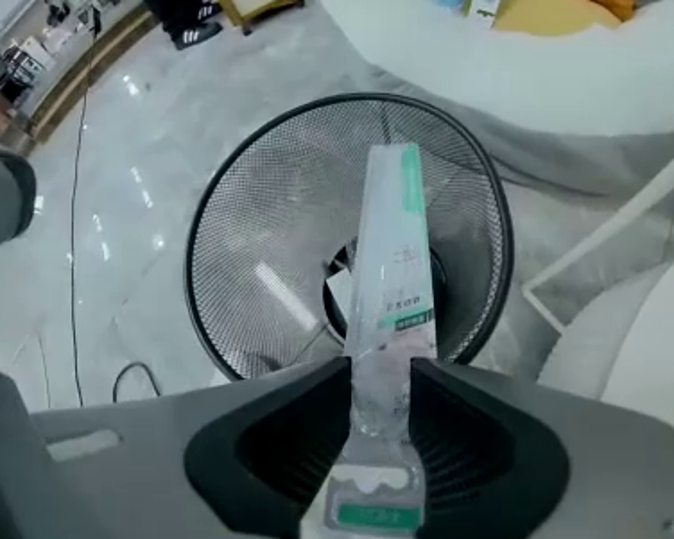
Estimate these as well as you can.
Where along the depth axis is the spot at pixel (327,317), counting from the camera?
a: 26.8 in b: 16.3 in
b
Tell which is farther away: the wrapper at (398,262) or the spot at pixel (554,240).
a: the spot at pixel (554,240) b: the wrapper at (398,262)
a
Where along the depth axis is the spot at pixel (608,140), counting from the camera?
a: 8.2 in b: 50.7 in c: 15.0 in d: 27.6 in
a
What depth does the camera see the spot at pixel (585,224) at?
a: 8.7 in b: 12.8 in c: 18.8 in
b
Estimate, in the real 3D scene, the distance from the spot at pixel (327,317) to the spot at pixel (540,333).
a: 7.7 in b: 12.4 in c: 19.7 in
b
